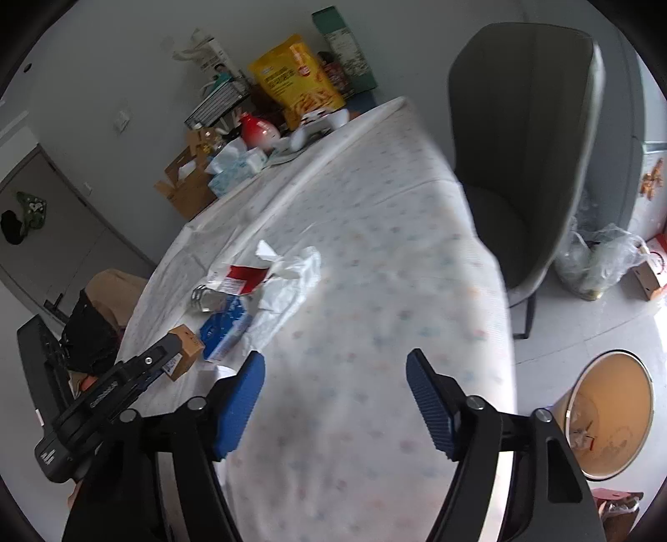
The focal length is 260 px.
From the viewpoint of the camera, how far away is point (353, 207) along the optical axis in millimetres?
273

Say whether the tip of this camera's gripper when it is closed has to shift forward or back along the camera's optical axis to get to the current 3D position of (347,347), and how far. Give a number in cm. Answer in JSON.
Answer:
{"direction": "forward", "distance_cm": 4.8}

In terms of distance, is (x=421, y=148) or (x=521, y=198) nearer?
(x=421, y=148)

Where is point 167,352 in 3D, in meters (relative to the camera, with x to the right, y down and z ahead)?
(-0.135, 0.054, 0.173)

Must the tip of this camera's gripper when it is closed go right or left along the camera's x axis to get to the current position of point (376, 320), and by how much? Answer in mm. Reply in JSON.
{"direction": "right", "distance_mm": 29}

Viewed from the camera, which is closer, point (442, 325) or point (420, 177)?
point (442, 325)

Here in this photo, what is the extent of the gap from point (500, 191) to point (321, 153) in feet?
1.55

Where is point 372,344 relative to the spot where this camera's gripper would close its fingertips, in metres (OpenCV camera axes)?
(0.025, 0.003, 0.040)

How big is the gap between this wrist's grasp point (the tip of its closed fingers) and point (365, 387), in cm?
4.2

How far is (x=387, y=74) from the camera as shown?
2.147ft

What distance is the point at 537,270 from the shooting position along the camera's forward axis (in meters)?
0.35

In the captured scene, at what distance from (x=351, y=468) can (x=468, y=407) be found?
94 mm

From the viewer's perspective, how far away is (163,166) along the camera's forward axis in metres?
0.99

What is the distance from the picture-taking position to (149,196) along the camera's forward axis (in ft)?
3.75

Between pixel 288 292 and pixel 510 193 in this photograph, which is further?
pixel 510 193

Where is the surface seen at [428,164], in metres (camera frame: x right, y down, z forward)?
(0.111, -0.142, 0.262)

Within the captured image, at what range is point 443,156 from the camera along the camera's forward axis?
0.944 feet

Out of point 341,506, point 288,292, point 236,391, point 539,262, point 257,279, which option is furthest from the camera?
point 539,262

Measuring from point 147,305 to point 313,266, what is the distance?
47.3cm

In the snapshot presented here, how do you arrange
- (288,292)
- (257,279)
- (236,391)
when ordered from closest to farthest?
(236,391)
(288,292)
(257,279)

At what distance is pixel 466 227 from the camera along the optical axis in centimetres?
19.1

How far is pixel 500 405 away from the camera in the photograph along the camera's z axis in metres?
0.11

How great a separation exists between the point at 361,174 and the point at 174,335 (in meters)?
0.28

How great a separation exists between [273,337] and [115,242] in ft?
6.40

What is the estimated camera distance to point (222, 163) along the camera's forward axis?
53.9 cm

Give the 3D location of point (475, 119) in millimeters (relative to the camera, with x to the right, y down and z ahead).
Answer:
(342, -404, 451)

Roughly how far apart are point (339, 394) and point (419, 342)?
6.2 centimetres
